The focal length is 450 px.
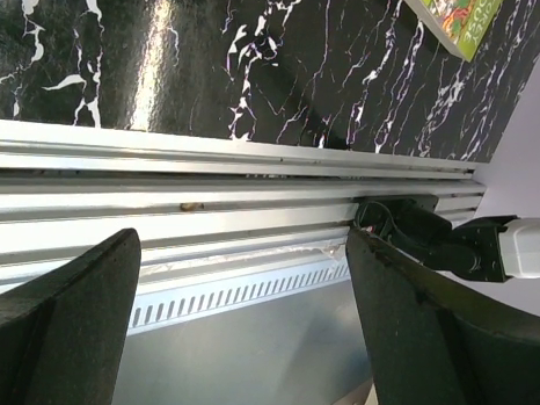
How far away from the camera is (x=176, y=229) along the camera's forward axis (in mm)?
353

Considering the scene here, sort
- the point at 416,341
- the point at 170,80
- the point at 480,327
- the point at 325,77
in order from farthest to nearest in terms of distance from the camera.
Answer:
the point at 325,77 > the point at 170,80 > the point at 416,341 > the point at 480,327

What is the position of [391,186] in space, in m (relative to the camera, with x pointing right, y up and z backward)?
(0.153, 0.021, -0.578)

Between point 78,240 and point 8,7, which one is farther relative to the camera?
point 78,240

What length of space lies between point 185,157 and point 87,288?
0.781 feet

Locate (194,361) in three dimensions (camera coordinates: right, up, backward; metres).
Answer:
(-0.074, -0.154, -0.442)

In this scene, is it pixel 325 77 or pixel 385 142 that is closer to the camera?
pixel 325 77

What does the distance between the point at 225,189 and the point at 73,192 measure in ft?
0.419

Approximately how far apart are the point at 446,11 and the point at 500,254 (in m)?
0.254

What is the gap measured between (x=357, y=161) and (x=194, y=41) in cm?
25.9

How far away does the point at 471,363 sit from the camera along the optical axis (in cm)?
7.4

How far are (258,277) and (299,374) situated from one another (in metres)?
0.232

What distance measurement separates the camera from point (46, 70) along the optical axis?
0.776 ft

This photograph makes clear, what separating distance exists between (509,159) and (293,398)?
538 mm

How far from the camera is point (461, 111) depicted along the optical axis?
621 mm

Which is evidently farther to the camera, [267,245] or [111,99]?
[267,245]

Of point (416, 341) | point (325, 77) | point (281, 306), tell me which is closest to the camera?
point (416, 341)

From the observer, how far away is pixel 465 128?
0.653 metres

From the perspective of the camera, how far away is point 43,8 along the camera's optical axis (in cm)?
22.2

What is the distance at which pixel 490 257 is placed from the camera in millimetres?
489

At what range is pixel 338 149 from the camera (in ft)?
1.508

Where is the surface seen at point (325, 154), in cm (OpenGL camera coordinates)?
(5.4, 4.7, -44.8)

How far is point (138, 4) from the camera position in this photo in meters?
0.255
